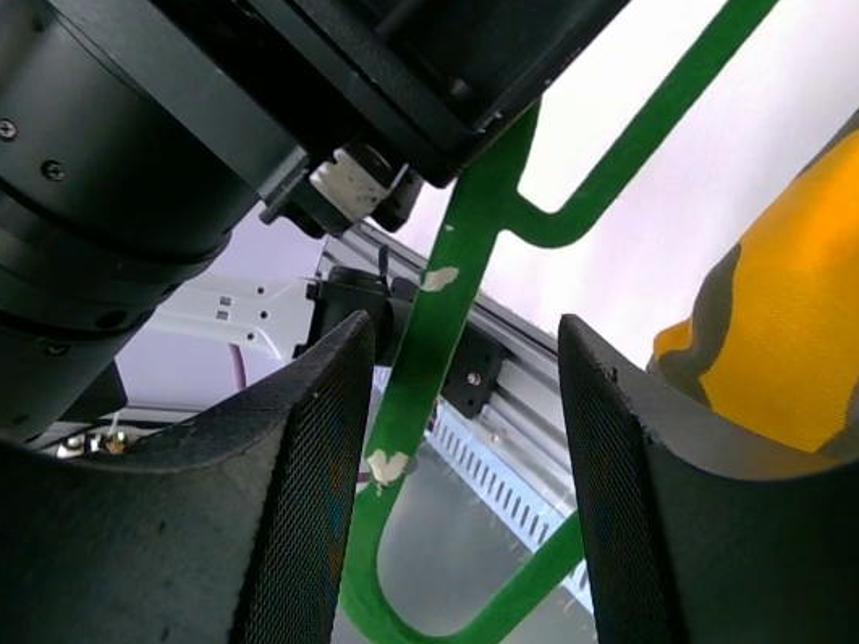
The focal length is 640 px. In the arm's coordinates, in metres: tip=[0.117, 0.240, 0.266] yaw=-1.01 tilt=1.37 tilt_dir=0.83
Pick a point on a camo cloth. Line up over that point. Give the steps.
Camo cloth: pixel (833, 337)
Spot straight below the gripper: (462, 333)
Error right in the image ≈ 0.059 m
Error up in the image ≈ -0.004 m
Image right, in the arm's axes = (cos(yaw), sin(yaw)) = (cos(-1.01), sin(-1.01)) = (0.532, -0.847)
Image up, in the arm's axes = (-sin(yaw), cos(yaw)) = (0.847, 0.532)
Move = error right × image right + error up × image up = 0.059 × (0.532, -0.847) + (-0.004) × (0.847, 0.532) = (0.028, -0.052) m
Goal = tip + move = (0.117, 0.240) + (0.028, -0.052) = (0.145, 0.188) m
Distance to move = √(0.028² + (-0.052)²) = 0.059 m
Already lined up (within 0.02 m)? 0.059 ≥ 0.02, so no
